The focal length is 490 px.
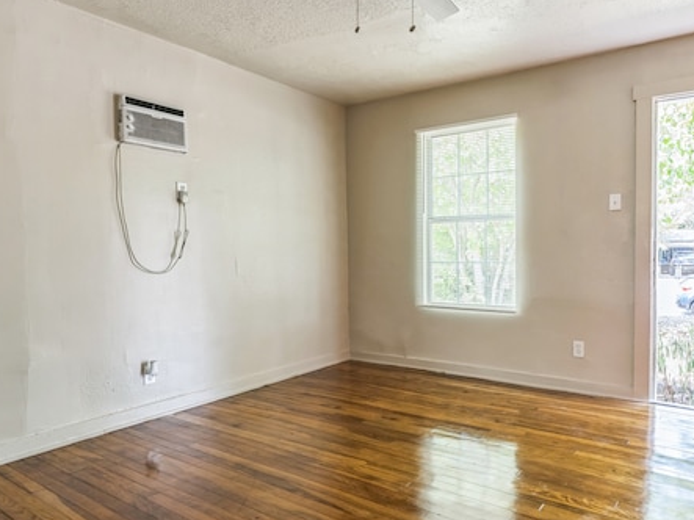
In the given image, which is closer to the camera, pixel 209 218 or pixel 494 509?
pixel 494 509

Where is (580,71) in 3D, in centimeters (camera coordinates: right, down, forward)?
(174, -140, 343)

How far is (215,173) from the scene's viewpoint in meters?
3.80

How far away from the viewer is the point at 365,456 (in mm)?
2611

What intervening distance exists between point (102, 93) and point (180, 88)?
0.54 metres

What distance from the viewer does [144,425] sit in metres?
3.32

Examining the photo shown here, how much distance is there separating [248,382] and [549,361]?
236 cm

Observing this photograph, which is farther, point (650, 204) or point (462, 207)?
point (462, 207)

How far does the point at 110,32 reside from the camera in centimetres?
317

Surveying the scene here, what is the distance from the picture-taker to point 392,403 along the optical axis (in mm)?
3494

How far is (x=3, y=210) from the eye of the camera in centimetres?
280

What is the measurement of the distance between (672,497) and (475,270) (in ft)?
7.72

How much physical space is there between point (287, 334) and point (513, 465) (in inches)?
95.0

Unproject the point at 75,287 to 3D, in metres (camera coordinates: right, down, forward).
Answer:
(-1.55, 0.15, 3.08)

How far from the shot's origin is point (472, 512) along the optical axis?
6.56 ft

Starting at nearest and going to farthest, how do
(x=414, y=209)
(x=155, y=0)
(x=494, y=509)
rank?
1. (x=494, y=509)
2. (x=155, y=0)
3. (x=414, y=209)

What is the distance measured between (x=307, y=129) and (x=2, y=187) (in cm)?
239

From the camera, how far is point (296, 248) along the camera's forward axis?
4.46 meters

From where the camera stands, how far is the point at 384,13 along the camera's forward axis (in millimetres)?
2822

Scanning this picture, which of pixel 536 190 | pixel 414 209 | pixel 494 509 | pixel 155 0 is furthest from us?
pixel 414 209

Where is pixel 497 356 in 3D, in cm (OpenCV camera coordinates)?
(125, 79, 397)

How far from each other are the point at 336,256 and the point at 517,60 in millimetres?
2410
